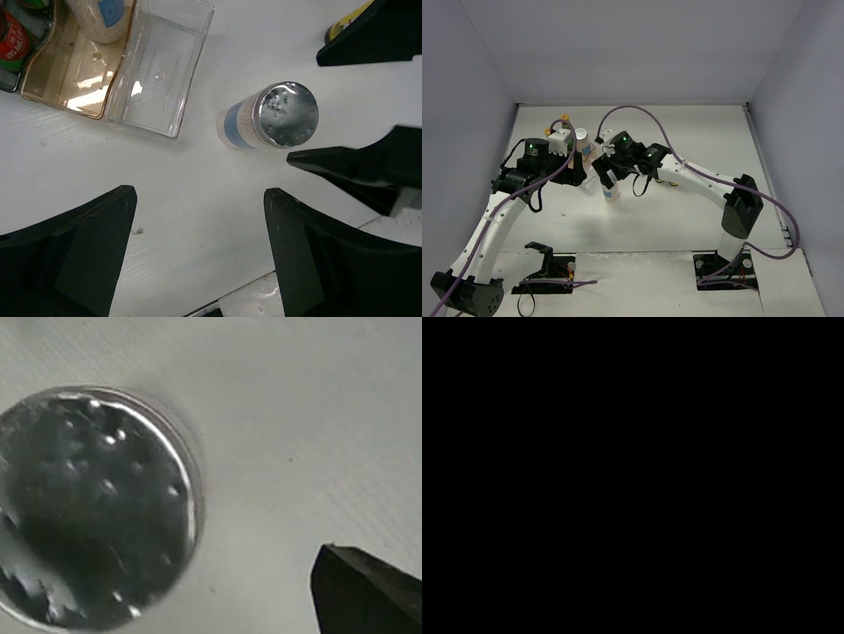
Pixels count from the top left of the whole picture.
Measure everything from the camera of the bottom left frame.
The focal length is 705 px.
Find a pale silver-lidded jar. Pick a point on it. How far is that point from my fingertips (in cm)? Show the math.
Where the fingertips would meet: at (109, 560), depth ≈ 14.9 cm
Pale silver-lidded jar: at (75, 506), depth ≈ 15.9 cm
Ahead = object depth − fingertip depth = 15.9 − 14.9 = 1.0 cm
Right of the fingertips ≈ -0.8 cm
Down from the fingertips ≈ -1.1 cm
Straight-line distance = √(ahead² + right² + down²) = √(1.0² + (-0.8)² + (-1.1)²) = 1.7 cm
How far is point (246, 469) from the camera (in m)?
0.300
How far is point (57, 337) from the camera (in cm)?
30.5
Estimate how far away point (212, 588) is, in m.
0.306
